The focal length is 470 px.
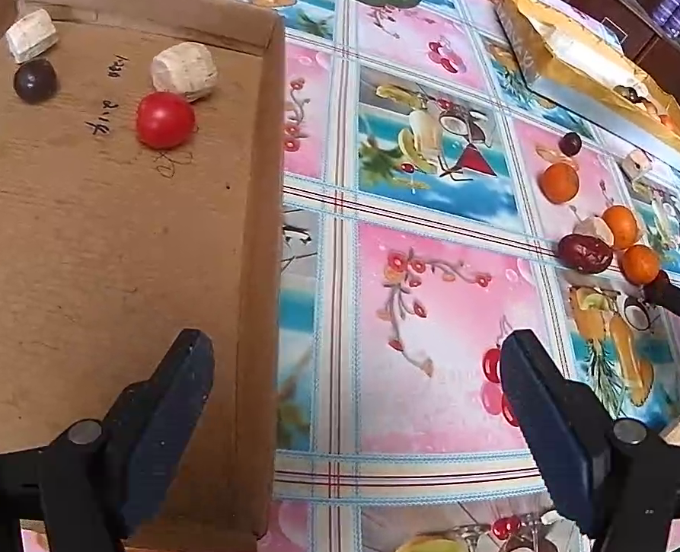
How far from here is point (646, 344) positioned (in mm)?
299

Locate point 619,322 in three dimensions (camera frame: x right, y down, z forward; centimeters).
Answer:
(20.3, 4.0, 30.0)

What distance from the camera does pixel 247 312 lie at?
0.200 metres

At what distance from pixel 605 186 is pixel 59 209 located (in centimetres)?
43.3

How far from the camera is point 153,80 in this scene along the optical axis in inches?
9.43

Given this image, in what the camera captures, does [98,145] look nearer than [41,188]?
No

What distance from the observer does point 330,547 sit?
6.73 inches

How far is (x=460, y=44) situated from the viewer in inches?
16.35

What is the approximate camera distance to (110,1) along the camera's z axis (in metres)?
0.247

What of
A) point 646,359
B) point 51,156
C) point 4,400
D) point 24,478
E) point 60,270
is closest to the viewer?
point 24,478

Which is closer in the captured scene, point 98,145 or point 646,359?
point 98,145

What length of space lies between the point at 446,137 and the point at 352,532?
0.883 ft

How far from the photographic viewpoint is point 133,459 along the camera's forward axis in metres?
0.073

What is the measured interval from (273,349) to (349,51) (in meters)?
0.269

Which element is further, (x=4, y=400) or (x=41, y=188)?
(x=41, y=188)

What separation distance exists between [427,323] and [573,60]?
494mm

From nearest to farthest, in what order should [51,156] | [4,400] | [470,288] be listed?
[4,400] → [51,156] → [470,288]

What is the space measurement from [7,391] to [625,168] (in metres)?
0.519

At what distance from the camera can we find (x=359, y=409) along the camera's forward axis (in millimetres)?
208

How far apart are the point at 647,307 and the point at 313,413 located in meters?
0.289

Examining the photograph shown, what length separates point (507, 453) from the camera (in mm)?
219

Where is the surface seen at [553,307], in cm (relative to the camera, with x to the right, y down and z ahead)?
(13.8, 2.4, 28.2)

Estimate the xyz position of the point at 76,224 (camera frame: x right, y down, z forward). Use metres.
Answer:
(-0.124, -0.020, 0.195)
